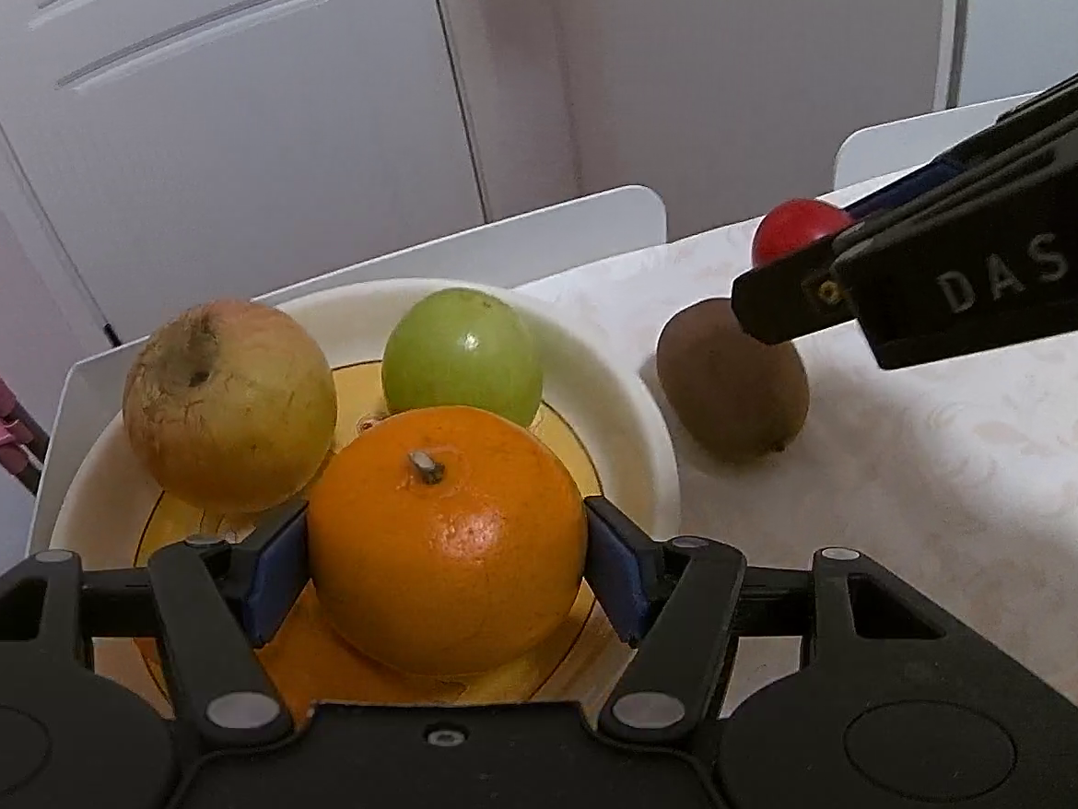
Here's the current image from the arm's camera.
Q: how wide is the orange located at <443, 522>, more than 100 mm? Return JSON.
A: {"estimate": false}
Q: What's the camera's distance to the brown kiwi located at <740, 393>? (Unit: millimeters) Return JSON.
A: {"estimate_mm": 206}
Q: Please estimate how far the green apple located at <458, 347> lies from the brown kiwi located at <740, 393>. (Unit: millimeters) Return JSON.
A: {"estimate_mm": 91}
